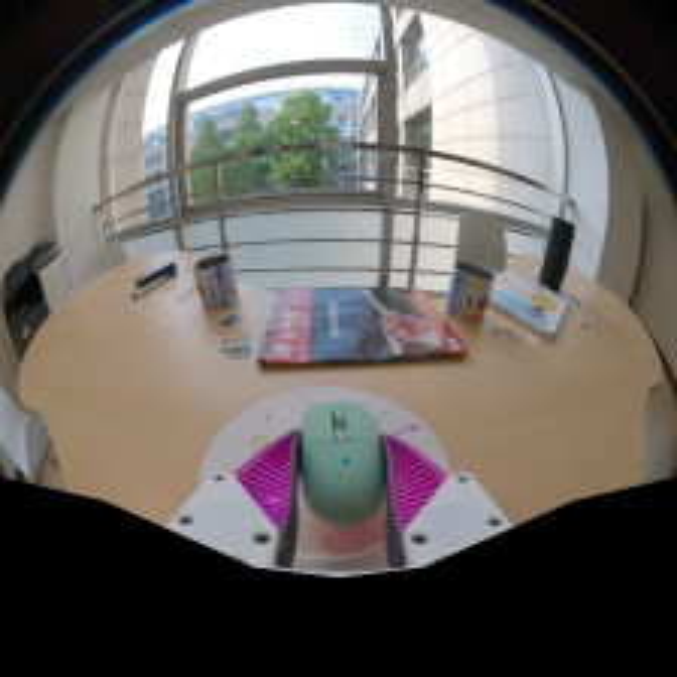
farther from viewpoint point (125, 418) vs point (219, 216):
Point (219, 216).
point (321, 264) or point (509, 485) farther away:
Point (321, 264).
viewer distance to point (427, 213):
1.58 m.
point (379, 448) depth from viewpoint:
0.14 m.
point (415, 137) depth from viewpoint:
1.34 m.
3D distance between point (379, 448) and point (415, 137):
1.92 m.
